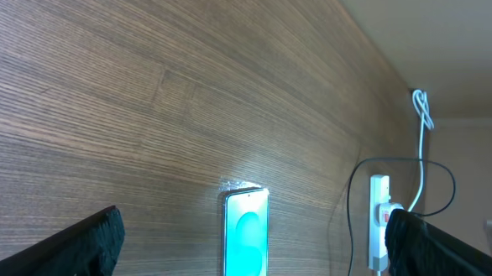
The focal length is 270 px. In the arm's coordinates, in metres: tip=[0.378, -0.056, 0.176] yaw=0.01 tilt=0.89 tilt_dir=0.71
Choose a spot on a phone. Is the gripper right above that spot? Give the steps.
Phone: pixel (246, 203)
Spot straight below the gripper: (104, 173)
Gap right in the picture ≈ 0.161 m
Gap up in the picture ≈ -0.047 m
Picture right, in the arm's axes = (cos(yaw), sin(yaw)) = (cos(0.01), sin(0.01)) = (1.000, 0.010)
Picture up, in the arm's axes = (-sin(yaw), cos(yaw)) = (-0.010, 1.000)
Move = gap right × picture right + gap up × picture up = 0.161 × (1.000, 0.010) + (-0.047) × (-0.010, 1.000) = (0.161, -0.045) m
Goal = tip + move = (0.378, -0.056) + (0.161, -0.045) = (0.539, -0.101) m
Distance to move = √(0.161² + (-0.045)²) = 0.167 m
Lined up (within 0.02 m)? 0.167 ≥ 0.02, so no
